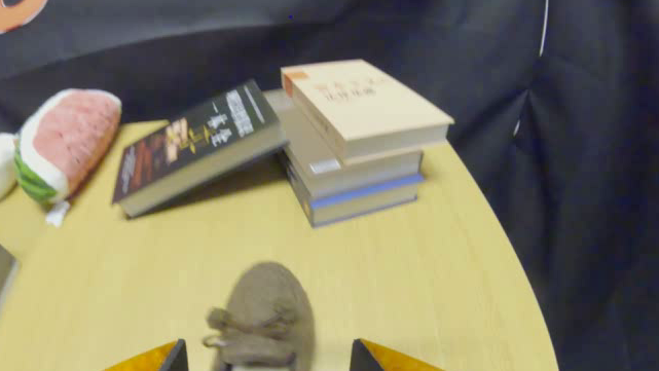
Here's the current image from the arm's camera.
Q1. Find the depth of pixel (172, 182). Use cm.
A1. Roughly 41.0 centimeters.

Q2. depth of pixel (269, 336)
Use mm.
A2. Somewhere near 227 millimeters.

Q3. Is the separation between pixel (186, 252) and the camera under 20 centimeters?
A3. No

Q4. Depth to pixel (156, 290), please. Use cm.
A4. I'd say 32.4 centimeters.

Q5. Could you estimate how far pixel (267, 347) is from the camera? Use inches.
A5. Looks like 8.4 inches.

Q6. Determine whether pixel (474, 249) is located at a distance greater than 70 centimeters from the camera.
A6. No

